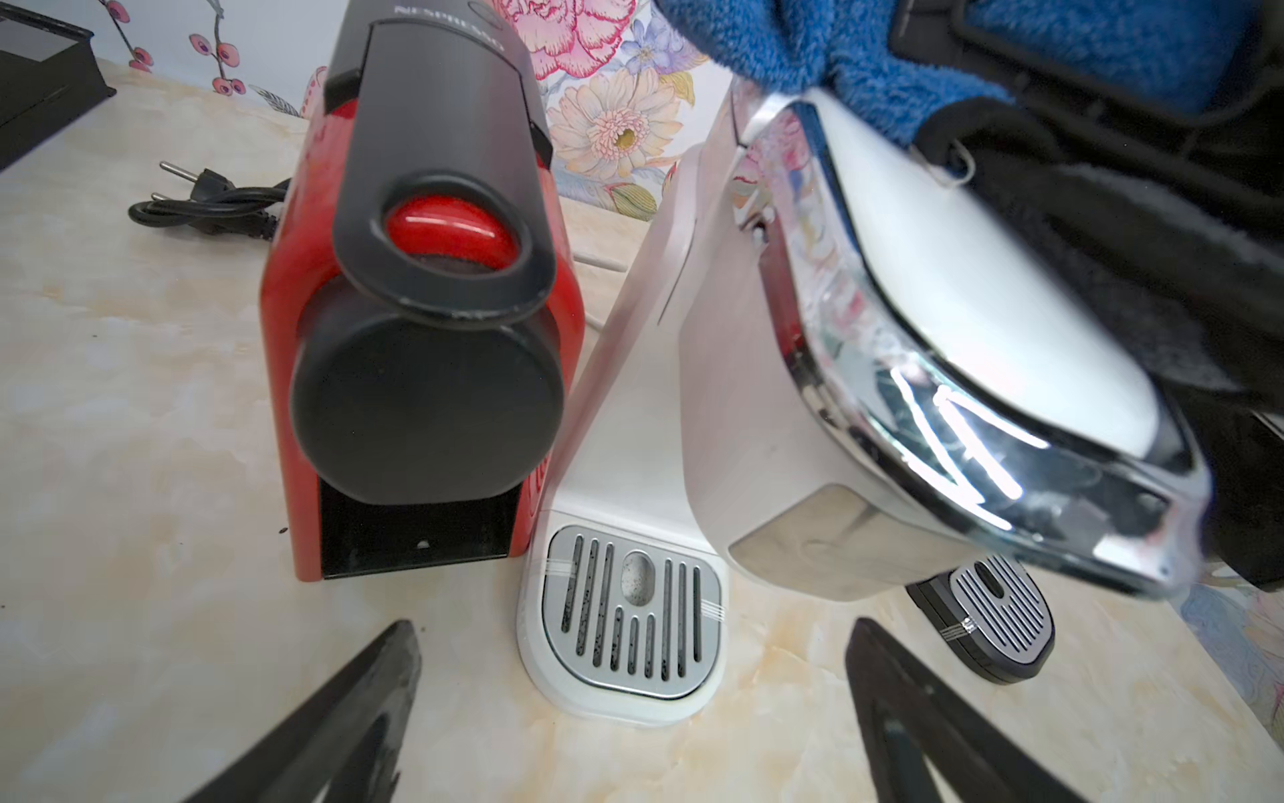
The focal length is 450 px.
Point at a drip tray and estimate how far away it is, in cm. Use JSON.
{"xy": [630, 597], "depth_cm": 24.6}
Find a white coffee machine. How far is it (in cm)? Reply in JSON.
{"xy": [853, 411], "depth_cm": 7.1}
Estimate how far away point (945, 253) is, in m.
0.081
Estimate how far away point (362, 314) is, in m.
0.090
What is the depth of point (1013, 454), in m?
0.067
